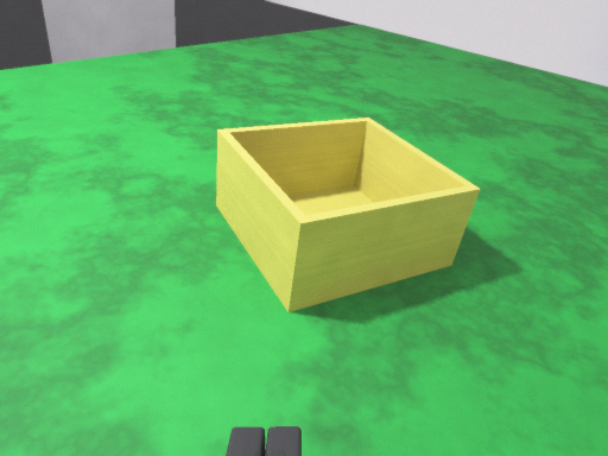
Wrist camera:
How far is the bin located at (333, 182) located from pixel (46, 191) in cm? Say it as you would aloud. Twenty-nine centimetres.
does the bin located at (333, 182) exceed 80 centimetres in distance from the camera No.
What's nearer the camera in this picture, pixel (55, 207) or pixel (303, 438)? Pixel (303, 438).
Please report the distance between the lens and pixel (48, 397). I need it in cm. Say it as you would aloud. Twenty-seven centimetres.
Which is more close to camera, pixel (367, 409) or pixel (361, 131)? Pixel (367, 409).
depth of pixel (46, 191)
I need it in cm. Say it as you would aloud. Forty-five centimetres.
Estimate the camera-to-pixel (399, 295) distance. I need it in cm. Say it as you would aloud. Thirty-eight centimetres.
